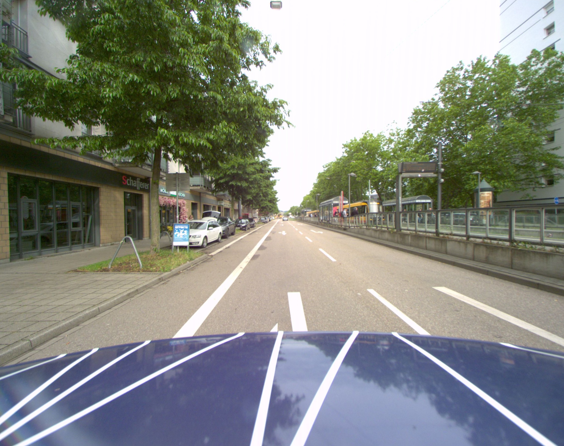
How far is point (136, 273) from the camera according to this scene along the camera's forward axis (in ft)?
21.2

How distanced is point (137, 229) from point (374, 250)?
14.2 m

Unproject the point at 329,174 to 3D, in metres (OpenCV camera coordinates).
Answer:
(11.83, -12.24, 56.09)

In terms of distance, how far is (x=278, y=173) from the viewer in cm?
2426

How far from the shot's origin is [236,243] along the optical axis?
14.7 m

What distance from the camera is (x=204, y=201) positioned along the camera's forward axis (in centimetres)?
2544

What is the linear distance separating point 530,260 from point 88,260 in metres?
13.2

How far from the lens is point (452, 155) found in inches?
1205

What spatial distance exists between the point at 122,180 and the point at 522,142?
120ft

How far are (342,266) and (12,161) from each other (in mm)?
11327

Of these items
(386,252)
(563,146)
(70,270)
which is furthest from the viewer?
(563,146)

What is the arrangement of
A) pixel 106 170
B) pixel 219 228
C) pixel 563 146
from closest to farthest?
1. pixel 106 170
2. pixel 219 228
3. pixel 563 146

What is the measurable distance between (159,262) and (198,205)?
56.4ft

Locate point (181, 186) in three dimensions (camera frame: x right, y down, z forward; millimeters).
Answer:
(-4108, -1509, 9034)

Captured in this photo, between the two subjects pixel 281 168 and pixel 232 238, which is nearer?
pixel 232 238

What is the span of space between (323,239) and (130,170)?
40.2 feet

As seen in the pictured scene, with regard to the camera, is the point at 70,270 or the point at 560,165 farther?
the point at 560,165

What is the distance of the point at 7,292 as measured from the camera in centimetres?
491

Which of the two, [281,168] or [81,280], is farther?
[281,168]

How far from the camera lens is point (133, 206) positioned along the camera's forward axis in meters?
15.0

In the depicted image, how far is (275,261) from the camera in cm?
861

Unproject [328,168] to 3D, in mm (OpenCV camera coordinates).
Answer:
(12291, -14476, 58748)

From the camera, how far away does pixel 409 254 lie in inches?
331
